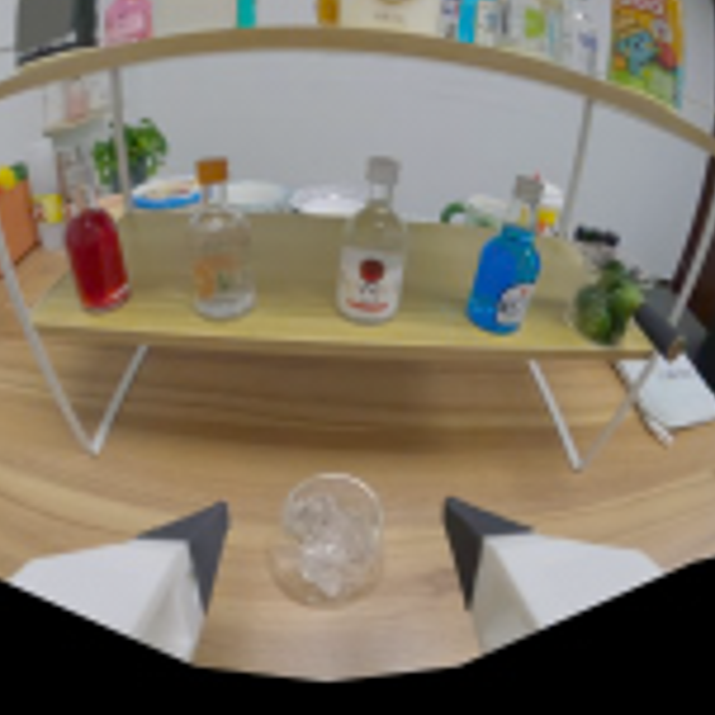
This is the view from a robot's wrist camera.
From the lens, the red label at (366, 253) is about 8.8 inches away.
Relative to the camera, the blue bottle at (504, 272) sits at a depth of 9.2 inches.
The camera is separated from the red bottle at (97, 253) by 8.5 inches.
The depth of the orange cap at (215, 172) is 7.7 inches.
